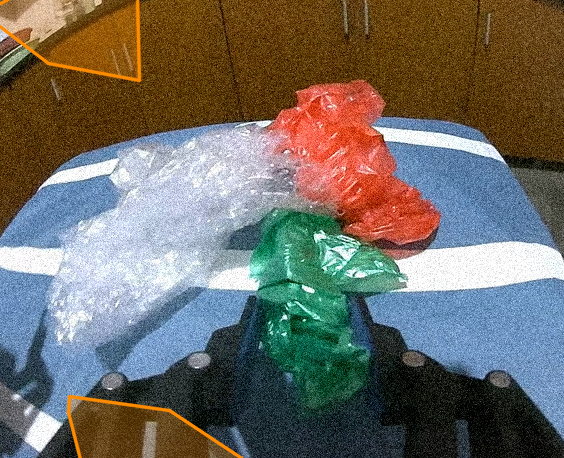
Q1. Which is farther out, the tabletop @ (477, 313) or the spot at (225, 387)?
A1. The tabletop @ (477, 313).

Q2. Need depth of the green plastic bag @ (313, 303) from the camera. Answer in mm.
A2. 110 mm.

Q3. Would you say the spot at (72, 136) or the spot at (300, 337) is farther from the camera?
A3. The spot at (72, 136).

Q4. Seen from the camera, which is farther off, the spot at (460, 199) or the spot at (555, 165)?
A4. The spot at (555, 165).

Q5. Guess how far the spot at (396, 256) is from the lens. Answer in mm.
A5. 157 mm.

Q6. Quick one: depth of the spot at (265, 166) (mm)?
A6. 143 mm.

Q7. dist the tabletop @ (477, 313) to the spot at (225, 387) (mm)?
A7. 125 mm.

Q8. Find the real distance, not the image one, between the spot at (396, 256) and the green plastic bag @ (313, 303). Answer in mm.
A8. 71 mm.

